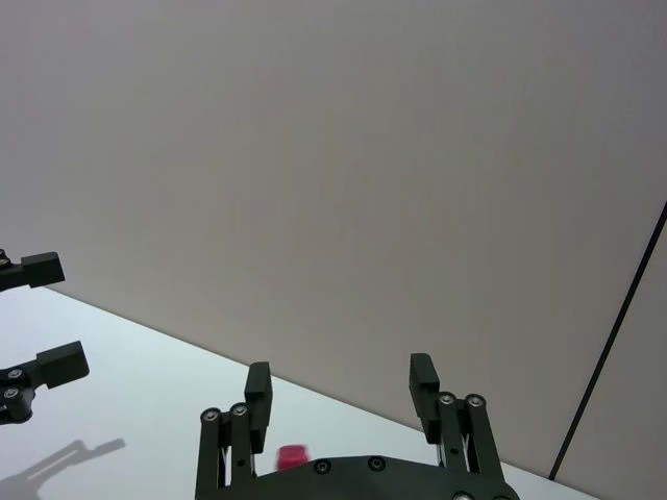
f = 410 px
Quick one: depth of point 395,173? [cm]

about 31.1 centimetres

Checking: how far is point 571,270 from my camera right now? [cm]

about 28.3 centimetres

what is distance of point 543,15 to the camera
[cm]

about 24.4 centimetres

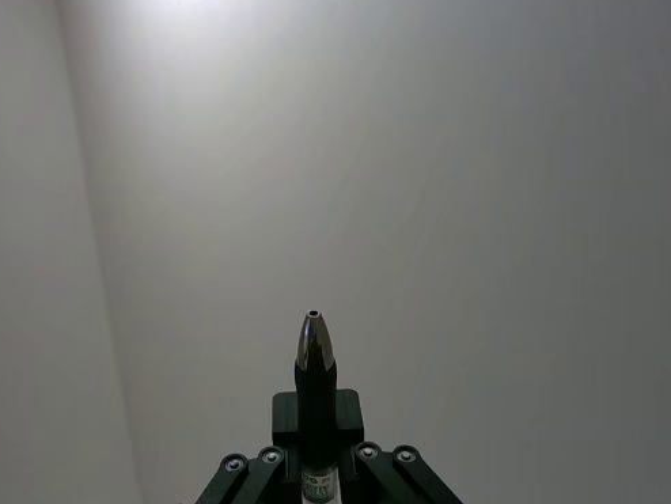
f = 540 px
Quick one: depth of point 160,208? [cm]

about 80.6 centimetres

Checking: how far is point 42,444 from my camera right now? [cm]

about 85.2 centimetres

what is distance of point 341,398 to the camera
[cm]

about 15.8 centimetres

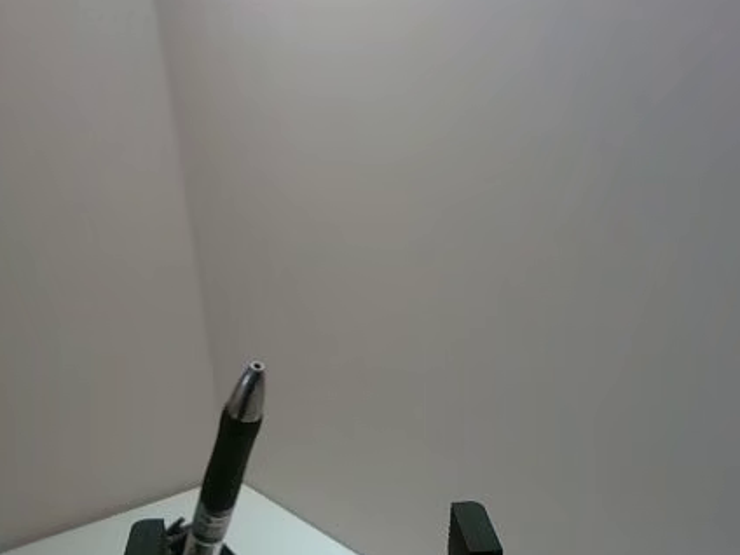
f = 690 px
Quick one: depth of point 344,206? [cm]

about 66.7 centimetres

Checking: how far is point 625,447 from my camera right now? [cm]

about 46.7 centimetres

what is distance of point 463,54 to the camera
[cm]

about 51.9 centimetres

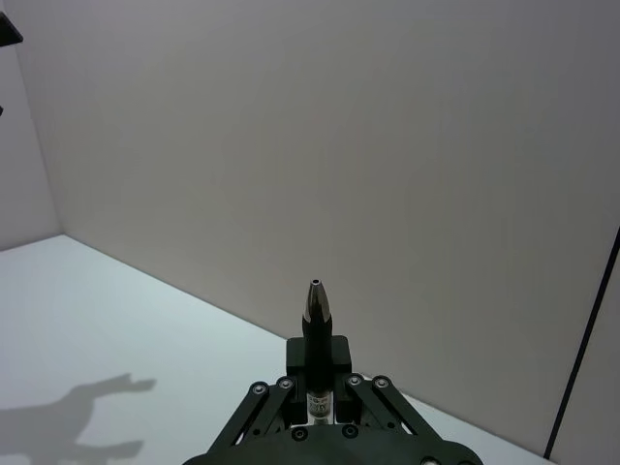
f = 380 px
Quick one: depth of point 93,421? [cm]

about 41.5 centimetres

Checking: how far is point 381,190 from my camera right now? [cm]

about 36.6 centimetres

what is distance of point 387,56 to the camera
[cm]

about 31.9 centimetres

